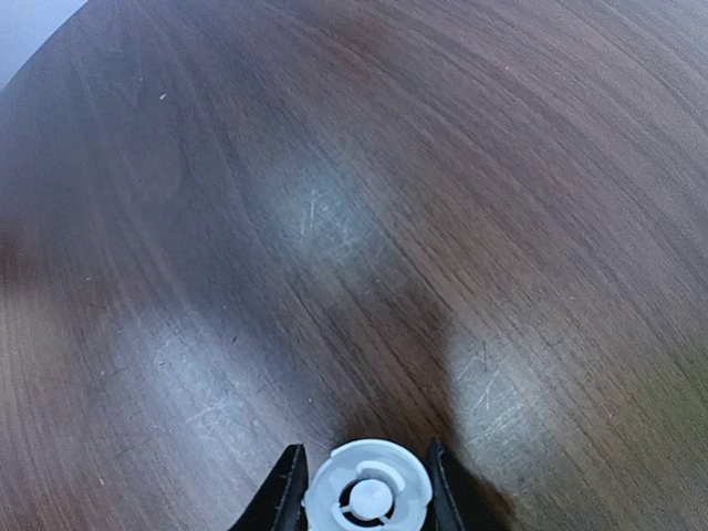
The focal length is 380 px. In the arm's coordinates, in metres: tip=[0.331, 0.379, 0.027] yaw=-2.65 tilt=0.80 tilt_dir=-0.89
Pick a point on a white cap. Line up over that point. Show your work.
White cap: pixel (372, 480)
Where the gripper would land: (365, 464)
Gap right in the picture ≈ 0.004 m
Gap up in the picture ≈ -0.003 m
Picture right, in the arm's axes = (cos(yaw), sin(yaw)) = (cos(-2.65), sin(-2.65)) = (-0.882, -0.472)
Picture up, in the arm's axes = (-sin(yaw), cos(yaw)) = (0.472, -0.882)
Move = gap right · picture right + gap up · picture up = 0.004 · (-0.882, -0.472) + (-0.003) · (0.472, -0.882) = (-0.005, 0.001) m
Target = tip + move = (0.331, 0.379) + (-0.005, 0.001) = (0.326, 0.380) m
Length of the move = √((-0.005)² + 0.001²) = 0.005 m
Lined up to begin with (within 0.02 m)? 0.005 < 0.02, so yes
